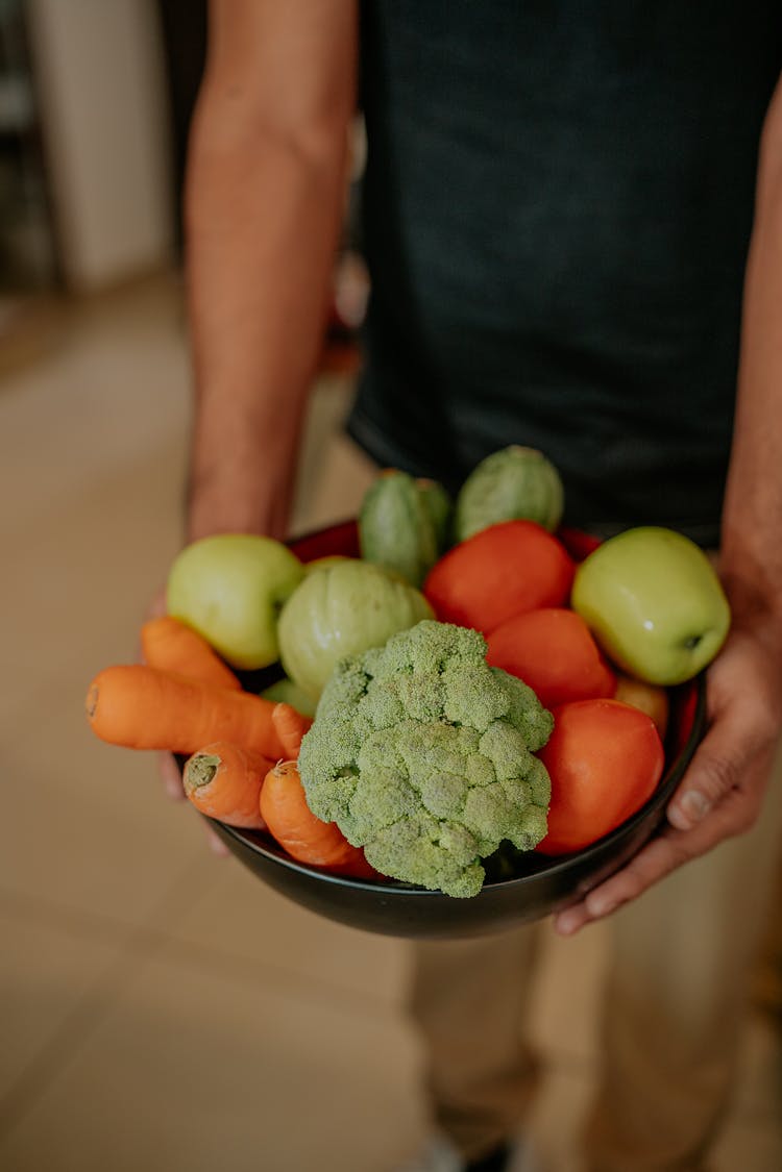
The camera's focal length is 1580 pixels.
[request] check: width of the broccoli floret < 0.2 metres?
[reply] yep
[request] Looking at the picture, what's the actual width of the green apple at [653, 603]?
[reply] Around 0.076 metres, I'd say.
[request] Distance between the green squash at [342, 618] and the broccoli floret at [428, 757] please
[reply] Close to 0.108 metres.
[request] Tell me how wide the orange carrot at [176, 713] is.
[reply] Looks like 0.041 metres.
